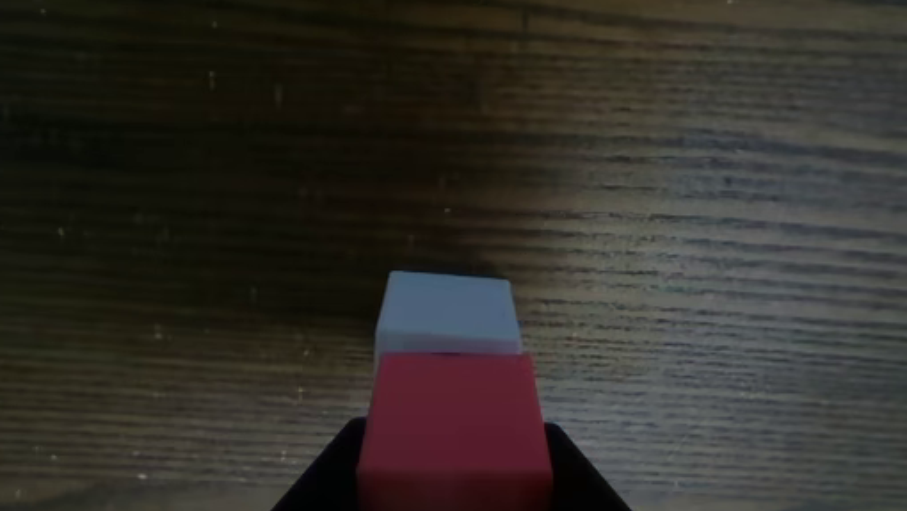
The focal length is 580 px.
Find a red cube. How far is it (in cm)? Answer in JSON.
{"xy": [452, 470], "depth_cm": 7.6}
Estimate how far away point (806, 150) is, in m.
0.12
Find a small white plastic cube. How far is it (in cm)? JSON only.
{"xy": [449, 314], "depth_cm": 11.0}
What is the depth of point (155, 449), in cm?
14.0
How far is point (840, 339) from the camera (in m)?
0.13
